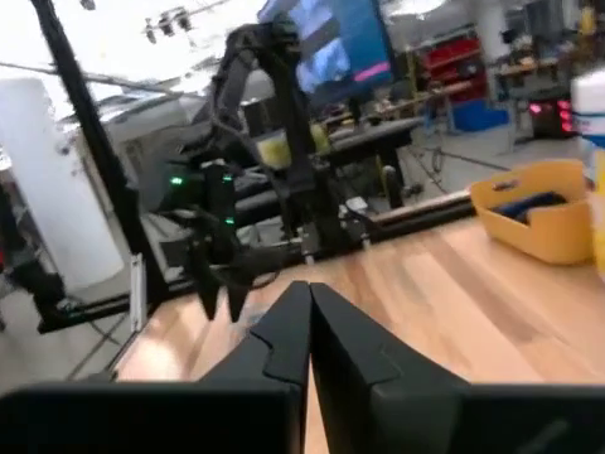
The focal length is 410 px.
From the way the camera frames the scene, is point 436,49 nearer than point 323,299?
No

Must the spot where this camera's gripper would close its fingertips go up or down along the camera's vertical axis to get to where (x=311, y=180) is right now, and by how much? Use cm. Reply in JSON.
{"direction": "up", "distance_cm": 10.0}

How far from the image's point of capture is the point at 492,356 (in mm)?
394

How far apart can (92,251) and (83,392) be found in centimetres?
457.0

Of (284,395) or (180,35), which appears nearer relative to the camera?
(284,395)

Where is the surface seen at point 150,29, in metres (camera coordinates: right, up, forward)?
(-1.743, 2.264, 4.570)

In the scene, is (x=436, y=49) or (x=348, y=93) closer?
(x=348, y=93)

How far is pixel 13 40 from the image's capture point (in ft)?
11.244

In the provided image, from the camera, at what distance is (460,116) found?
5.993 m

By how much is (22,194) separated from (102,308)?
3.557 metres

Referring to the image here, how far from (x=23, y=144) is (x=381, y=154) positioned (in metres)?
3.644

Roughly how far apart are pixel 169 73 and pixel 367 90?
427.2cm

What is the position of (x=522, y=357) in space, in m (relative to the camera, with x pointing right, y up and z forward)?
(0.197, -0.117, 0.382)

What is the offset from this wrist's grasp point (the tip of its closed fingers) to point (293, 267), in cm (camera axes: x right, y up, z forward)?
(-2.1, -5.8, 66.4)

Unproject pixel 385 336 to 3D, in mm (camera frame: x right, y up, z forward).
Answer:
(15, -20, 75)

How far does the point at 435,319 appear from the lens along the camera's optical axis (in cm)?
48.0

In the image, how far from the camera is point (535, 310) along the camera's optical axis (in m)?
0.444

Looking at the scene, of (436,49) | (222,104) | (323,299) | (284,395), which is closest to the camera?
(284,395)

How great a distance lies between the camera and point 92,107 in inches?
28.20

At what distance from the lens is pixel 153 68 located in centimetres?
468.7

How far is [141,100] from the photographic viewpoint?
15.527 feet

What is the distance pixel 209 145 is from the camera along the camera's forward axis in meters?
0.530

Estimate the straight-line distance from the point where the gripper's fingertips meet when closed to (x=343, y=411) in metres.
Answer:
0.039

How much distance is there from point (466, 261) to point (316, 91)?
3.095 feet

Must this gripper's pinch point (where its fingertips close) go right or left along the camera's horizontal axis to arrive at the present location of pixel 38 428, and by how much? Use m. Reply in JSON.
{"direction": "left", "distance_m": 0.025}

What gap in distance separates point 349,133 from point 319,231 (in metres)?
0.716

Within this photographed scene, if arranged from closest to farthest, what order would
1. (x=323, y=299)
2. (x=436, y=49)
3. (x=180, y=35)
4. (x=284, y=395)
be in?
1. (x=284, y=395)
2. (x=323, y=299)
3. (x=180, y=35)
4. (x=436, y=49)
